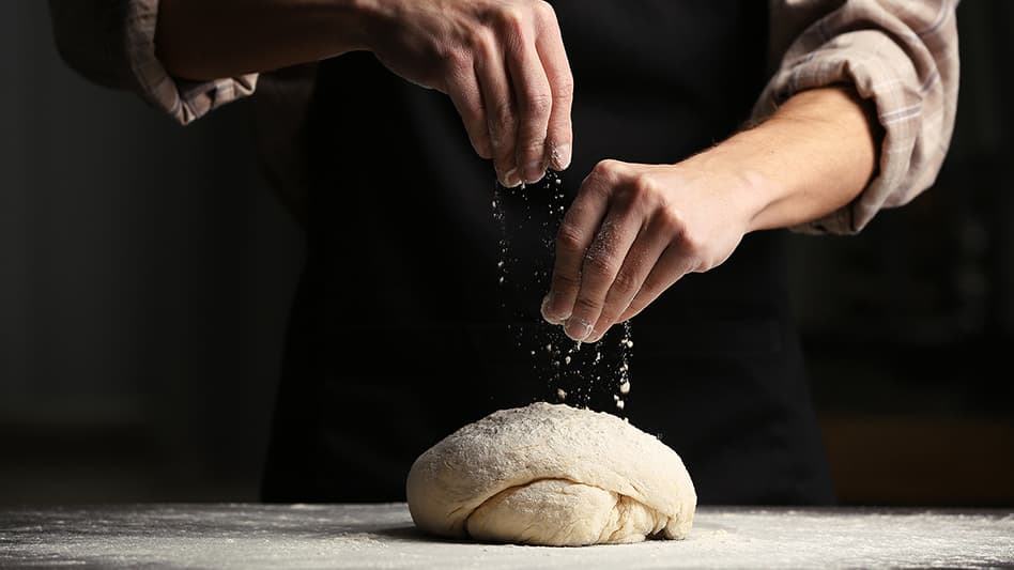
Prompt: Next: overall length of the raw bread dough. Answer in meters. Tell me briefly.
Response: 0.20 meters.

